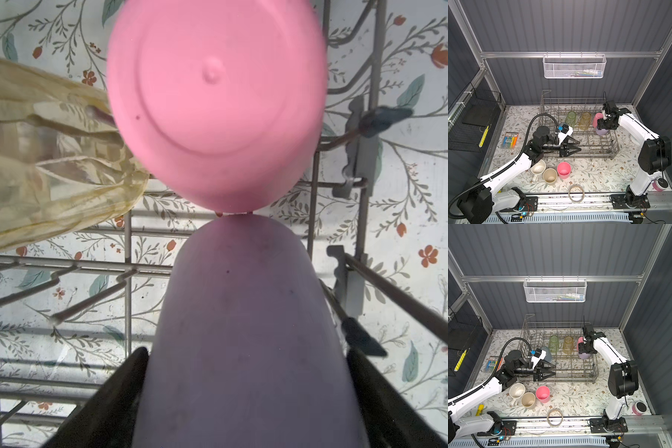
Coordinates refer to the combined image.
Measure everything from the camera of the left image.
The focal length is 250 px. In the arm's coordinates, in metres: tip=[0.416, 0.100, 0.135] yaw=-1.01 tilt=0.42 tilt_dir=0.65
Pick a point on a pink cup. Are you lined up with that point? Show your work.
Pink cup: pixel (213, 101)
Going straight down, the gripper lands at: (251, 273)
Gap right in the picture ≈ -0.007 m
Gap up in the picture ≈ 0.080 m
Picture right, in the arm's axes = (cos(yaw), sin(yaw)) = (cos(-1.01), sin(-1.01)) = (0.532, -0.847)
Picture up, in the arm's axes = (-sin(yaw), cos(yaw)) = (0.847, 0.532)
Move = gap right * picture right + gap up * picture up = -0.007 * (0.532, -0.847) + 0.080 * (0.847, 0.532) = (0.064, 0.048) m
New position = tip + move = (0.416, 0.100) + (0.064, 0.048) = (0.480, 0.148) m
Distance to move = sqrt(0.064^2 + 0.048^2) = 0.080 m
Lined up (within 0.02 m)? 0.080 >= 0.02, so no
